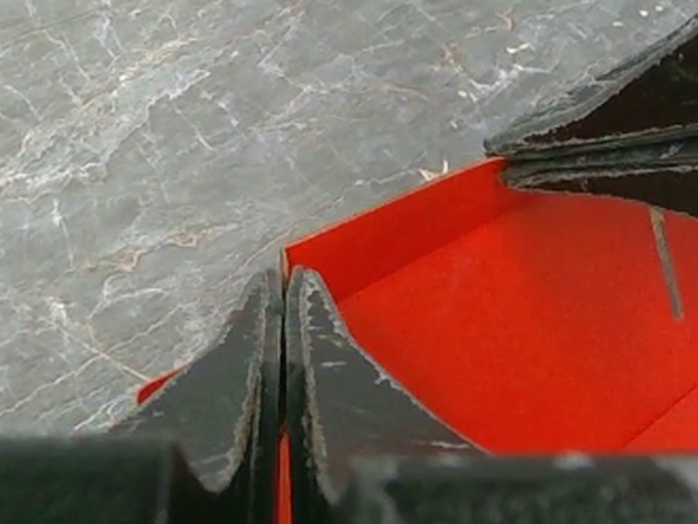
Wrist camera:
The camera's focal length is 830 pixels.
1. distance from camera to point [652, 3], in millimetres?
About 353 mm.
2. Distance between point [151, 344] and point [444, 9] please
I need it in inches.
About 7.4 in.
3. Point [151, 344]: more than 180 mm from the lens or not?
Yes.
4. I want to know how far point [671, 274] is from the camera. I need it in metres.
About 0.227 m.
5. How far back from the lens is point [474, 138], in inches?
About 12.6 in.
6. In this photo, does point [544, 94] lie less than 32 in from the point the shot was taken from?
Yes.
